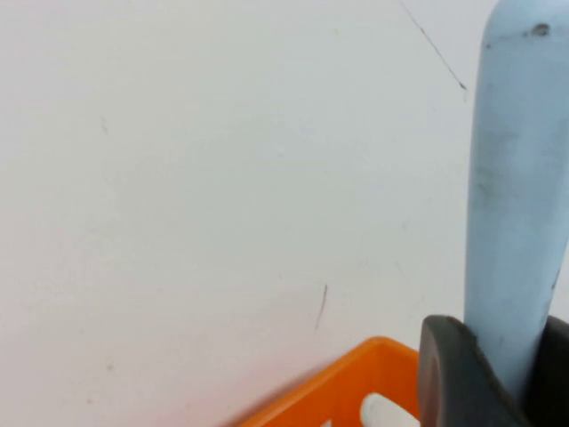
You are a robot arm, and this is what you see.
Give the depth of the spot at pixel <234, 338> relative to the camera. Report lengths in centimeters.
roughly 29.0 cm
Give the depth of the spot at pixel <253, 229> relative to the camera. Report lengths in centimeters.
roughly 27.8 cm
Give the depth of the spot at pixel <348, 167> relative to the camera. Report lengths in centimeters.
roughly 30.8 cm
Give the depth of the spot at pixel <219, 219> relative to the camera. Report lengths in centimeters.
roughly 26.3 cm
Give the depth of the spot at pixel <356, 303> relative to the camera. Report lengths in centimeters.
roughly 34.7 cm
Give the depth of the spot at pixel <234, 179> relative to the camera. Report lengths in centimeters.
roughly 26.2 cm
